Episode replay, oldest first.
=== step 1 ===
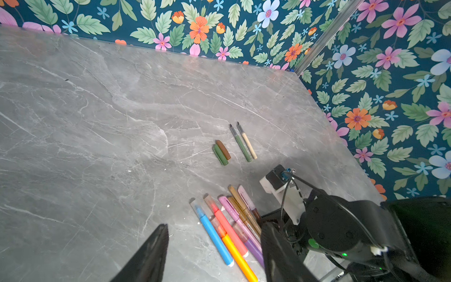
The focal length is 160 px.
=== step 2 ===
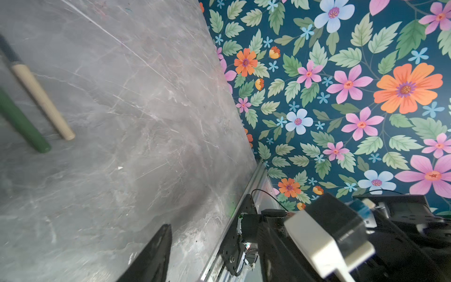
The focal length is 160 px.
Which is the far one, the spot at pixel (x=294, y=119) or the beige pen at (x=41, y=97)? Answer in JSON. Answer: {"result": "spot at pixel (x=294, y=119)"}
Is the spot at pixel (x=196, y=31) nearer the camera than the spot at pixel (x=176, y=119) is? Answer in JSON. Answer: {"result": false}
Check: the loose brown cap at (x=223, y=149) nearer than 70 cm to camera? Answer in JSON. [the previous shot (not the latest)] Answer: {"result": true}
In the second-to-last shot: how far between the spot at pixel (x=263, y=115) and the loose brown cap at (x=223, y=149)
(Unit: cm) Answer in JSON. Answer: {"result_cm": 24.1}
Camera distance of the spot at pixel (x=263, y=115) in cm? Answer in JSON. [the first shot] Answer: {"result_cm": 57.1}
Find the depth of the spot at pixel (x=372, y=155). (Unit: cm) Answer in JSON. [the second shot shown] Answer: {"result_cm": 49.5}
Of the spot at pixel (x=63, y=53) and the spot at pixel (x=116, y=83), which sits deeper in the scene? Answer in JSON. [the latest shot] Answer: {"result": "spot at pixel (x=116, y=83)"}
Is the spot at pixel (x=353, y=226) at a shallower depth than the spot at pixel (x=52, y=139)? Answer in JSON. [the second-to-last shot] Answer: {"result": true}
